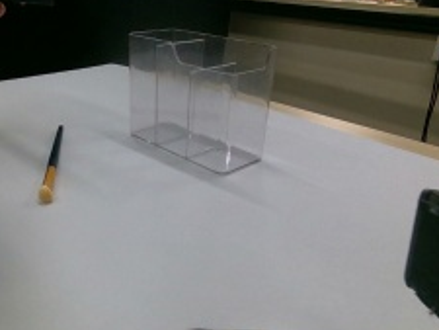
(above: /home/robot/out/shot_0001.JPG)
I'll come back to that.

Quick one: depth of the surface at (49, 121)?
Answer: Approx. 0.447 metres
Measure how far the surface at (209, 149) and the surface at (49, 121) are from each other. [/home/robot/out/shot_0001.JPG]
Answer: Approx. 0.202 metres
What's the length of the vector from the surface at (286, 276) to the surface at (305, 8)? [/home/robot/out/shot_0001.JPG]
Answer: Approx. 1.438 metres
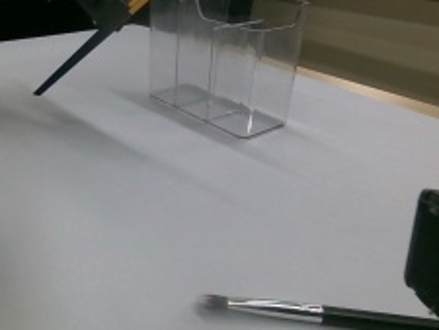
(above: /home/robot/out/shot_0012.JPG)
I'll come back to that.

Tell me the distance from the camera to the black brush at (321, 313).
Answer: Approx. 0.186 metres
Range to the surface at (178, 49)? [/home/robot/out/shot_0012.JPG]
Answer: Approx. 0.363 metres
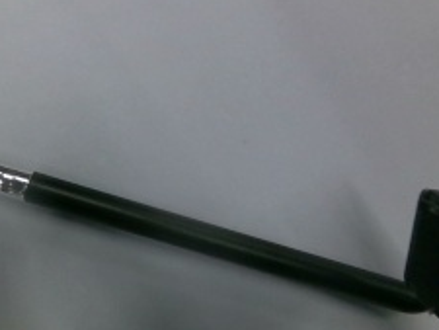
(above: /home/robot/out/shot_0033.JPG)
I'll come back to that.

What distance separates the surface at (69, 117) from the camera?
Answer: Approx. 0.104 metres
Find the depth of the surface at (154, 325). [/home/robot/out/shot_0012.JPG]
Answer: Approx. 0.176 metres
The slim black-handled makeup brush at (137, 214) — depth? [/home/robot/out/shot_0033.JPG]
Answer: Approx. 0.101 metres
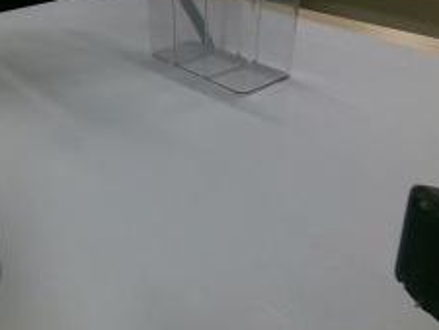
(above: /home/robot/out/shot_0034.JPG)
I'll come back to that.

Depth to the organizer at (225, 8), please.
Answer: Approx. 0.309 metres
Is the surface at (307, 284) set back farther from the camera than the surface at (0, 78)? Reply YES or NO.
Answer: NO
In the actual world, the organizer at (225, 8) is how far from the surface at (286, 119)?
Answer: Approx. 0.091 metres
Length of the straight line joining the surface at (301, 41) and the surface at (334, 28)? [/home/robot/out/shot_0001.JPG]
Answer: Approx. 0.126 metres
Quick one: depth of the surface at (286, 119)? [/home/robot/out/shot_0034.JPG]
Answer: Approx. 0.302 metres
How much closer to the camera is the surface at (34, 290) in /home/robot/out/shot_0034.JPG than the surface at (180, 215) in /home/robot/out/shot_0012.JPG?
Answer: 0.070 metres
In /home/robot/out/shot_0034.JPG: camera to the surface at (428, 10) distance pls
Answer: Approx. 1.388 metres
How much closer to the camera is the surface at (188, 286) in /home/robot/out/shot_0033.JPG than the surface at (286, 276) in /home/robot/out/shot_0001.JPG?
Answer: 0.139 metres
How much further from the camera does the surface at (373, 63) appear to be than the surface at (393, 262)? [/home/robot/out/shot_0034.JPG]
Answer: Approx. 0.191 metres
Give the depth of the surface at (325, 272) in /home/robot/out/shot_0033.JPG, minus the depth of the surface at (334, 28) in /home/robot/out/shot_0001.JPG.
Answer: -1.386 metres
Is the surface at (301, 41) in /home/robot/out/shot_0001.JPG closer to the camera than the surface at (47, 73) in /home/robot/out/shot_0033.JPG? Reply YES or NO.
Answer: NO
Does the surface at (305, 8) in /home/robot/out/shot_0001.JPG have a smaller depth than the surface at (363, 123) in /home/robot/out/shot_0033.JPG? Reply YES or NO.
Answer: NO
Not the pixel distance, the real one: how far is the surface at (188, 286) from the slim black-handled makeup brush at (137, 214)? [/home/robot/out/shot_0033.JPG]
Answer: Approx. 0.022 metres
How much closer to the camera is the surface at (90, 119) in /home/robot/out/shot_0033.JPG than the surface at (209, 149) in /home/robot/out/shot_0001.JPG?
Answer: 0.253 metres
